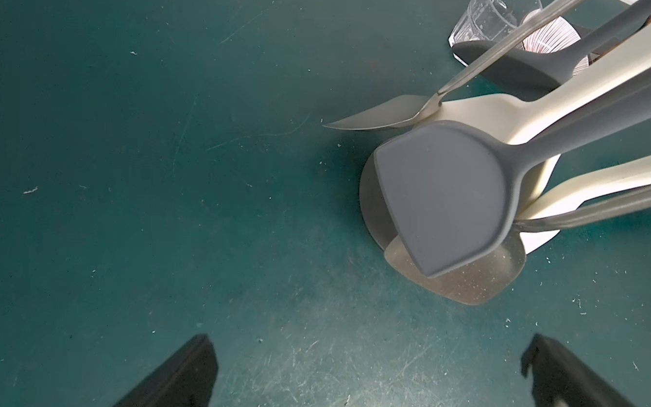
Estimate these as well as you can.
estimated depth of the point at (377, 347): 31.2 cm.
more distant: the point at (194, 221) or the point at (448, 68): The point at (448, 68).
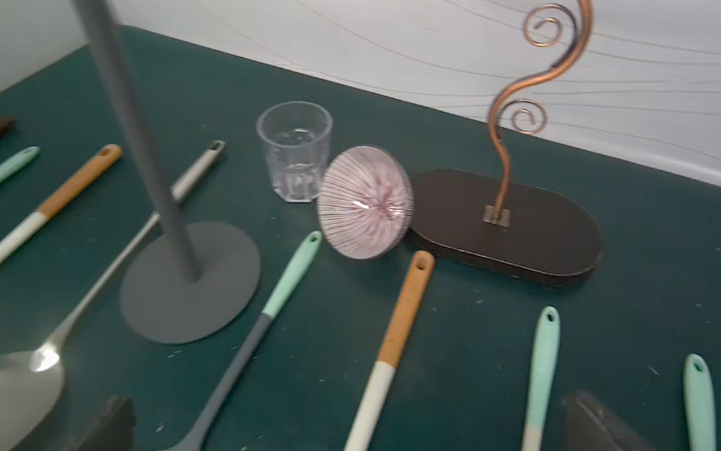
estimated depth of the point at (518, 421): 38.7 cm.
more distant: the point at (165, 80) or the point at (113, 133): The point at (165, 80).
